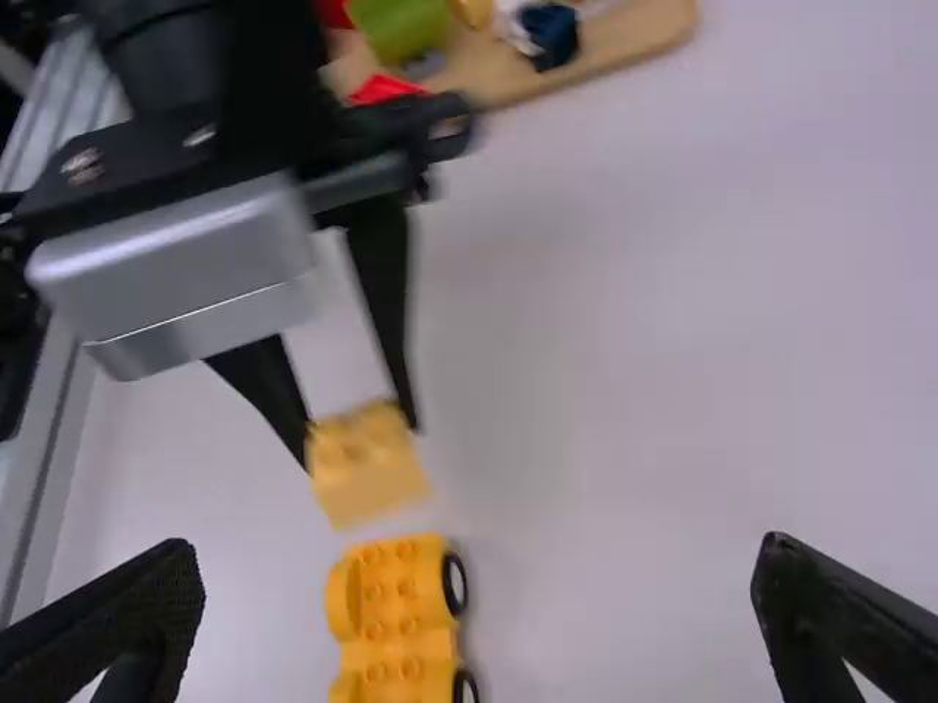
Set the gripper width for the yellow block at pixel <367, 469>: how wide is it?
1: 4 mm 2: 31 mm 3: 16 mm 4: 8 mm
2
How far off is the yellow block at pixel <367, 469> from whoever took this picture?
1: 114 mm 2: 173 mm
2
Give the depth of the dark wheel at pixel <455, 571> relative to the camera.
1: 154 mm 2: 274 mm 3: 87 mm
2
